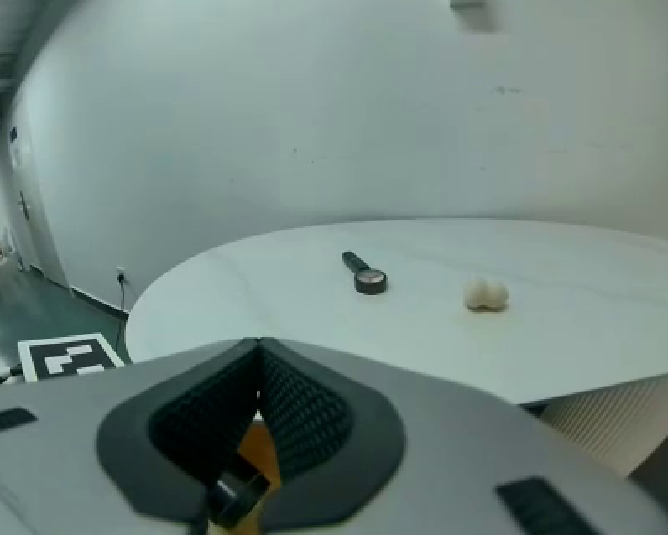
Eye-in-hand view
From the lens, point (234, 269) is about 490 millimetres away.
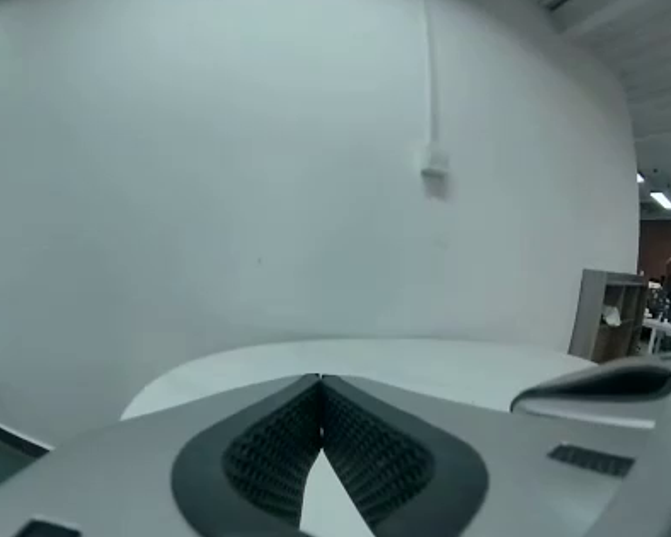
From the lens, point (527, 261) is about 922 millimetres away.
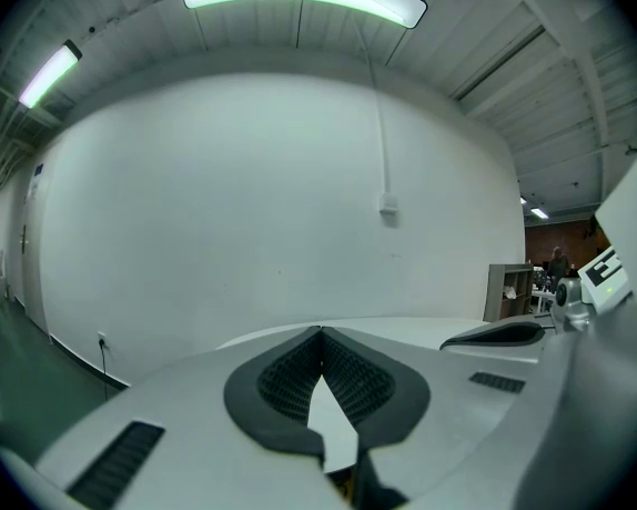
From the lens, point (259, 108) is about 700 millimetres away.
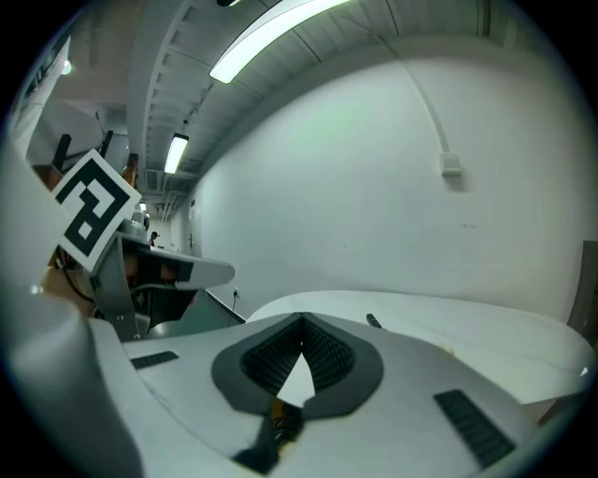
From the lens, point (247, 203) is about 1262 millimetres away.
